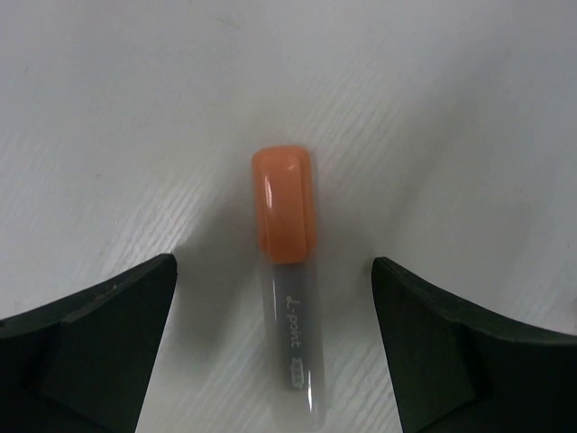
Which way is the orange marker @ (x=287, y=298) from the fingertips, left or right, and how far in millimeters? 7 millimeters to the right
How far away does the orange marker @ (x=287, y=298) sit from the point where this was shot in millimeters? 144 millimeters
